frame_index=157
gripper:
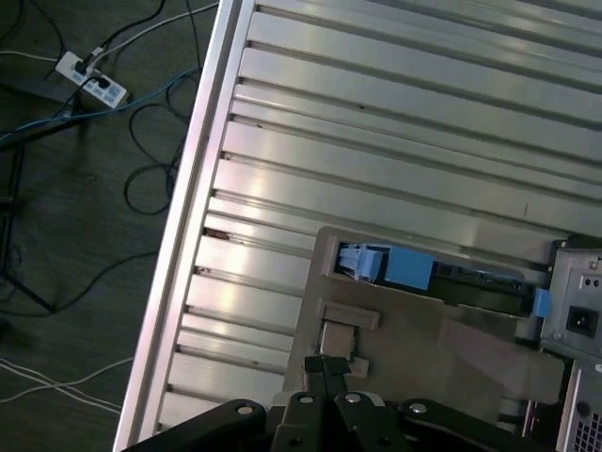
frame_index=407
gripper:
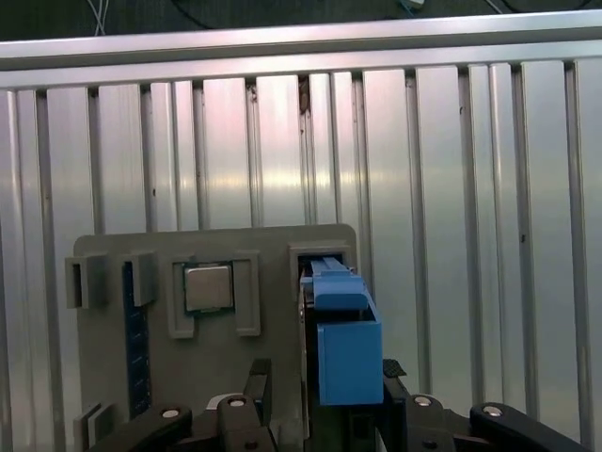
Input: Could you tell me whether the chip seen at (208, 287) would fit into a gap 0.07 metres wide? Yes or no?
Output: Yes
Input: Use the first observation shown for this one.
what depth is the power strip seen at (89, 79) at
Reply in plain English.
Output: In camera coordinates, the power strip seen at (89, 79) has a depth of 1.190 metres.
